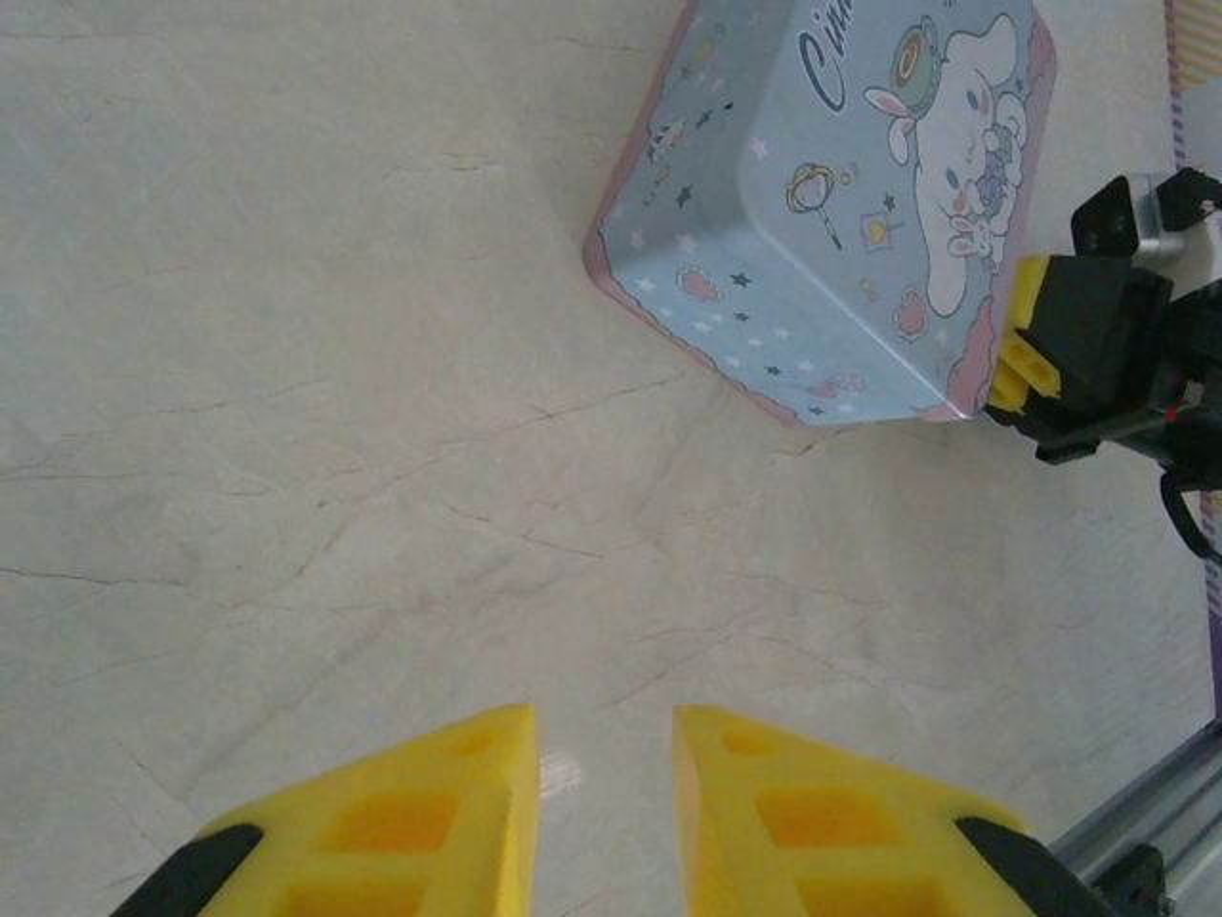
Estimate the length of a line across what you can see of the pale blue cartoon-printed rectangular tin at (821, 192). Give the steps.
Real span ~ 14.7 cm
Edge pixels: (624, 153), (1019, 232)
Apparent span = sqrt((1019 - 624)**2 + (232 - 153)**2) = 403 px
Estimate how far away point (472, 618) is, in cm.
22.6
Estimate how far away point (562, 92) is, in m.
0.25
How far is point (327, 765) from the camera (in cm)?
20.0
